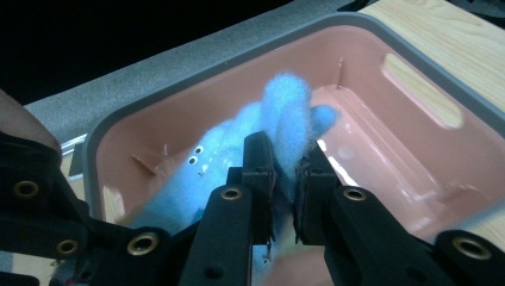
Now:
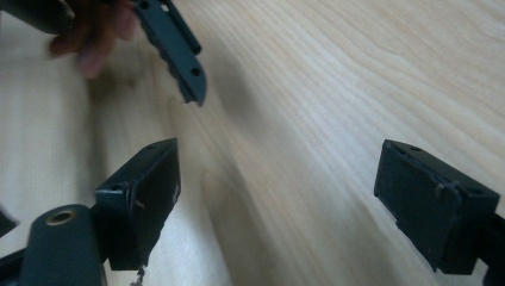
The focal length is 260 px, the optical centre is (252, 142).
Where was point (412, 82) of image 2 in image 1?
out of view
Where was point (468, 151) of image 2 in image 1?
out of view
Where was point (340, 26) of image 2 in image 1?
out of view
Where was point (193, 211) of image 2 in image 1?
out of view
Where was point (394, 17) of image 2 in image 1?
out of view
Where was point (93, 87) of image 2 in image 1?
out of view
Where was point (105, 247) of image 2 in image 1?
on the gripper
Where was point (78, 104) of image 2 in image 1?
out of view
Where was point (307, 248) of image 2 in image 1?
out of view
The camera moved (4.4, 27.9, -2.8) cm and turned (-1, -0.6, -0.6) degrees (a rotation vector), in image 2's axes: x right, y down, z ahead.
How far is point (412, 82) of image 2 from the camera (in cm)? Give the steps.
Match in image 1: out of view, so can't triangulate
Depth by eye ≈ 14.0 cm
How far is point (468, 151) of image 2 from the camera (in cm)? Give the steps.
Match in image 1: out of view, so can't triangulate
Depth by eye ≈ 11.7 cm
